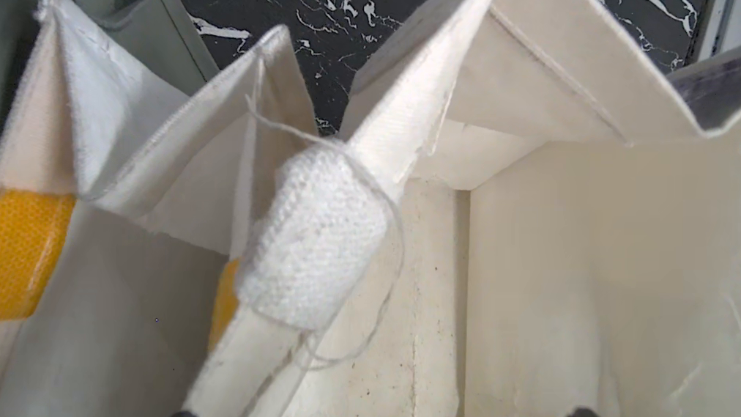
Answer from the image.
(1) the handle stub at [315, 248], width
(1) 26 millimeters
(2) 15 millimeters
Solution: 1
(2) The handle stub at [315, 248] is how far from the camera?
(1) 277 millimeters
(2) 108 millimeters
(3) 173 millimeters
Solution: 2
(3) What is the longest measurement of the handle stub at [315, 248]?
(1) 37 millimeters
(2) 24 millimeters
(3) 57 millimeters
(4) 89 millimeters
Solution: 1
